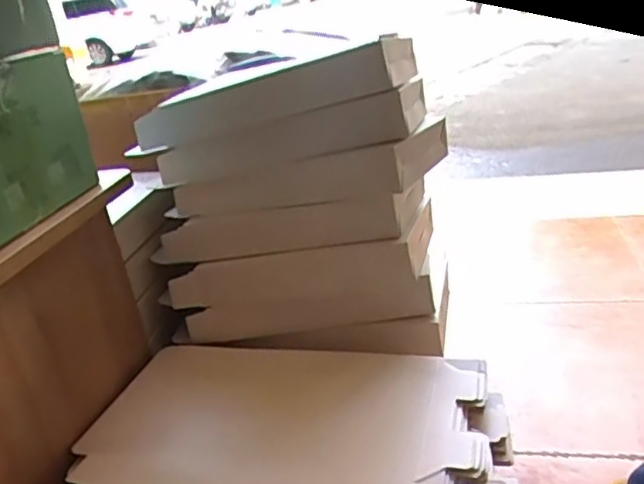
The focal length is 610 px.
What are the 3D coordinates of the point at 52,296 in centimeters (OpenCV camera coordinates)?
(-27.2, 5.5, 61.8)

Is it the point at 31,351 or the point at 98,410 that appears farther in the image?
the point at 98,410

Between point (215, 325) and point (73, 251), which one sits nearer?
point (73, 251)

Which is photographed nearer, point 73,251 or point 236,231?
point 73,251

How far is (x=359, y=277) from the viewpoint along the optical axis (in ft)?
2.367

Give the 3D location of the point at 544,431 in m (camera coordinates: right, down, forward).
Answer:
(0.440, 0.374, 1.216)

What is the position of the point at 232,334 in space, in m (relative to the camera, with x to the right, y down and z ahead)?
(-0.116, 0.120, 0.798)

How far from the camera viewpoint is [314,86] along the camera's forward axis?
2.007 ft

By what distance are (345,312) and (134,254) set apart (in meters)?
0.293

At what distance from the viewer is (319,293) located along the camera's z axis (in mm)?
748

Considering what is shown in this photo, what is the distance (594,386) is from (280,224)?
3.039 ft

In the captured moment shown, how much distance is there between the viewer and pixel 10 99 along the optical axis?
55.5 cm

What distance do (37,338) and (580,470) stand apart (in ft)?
3.230

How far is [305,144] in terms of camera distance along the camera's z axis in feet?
2.210

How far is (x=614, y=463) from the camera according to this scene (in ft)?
3.712

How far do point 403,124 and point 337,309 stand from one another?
0.790 feet

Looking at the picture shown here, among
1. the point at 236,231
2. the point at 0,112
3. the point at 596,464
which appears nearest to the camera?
the point at 0,112

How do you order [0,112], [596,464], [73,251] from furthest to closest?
[596,464], [73,251], [0,112]

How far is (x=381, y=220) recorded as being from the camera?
0.676m

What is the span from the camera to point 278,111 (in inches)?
25.82

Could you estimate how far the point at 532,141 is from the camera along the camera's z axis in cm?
257.5

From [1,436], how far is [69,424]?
0.303 feet

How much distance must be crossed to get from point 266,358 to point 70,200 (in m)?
0.277
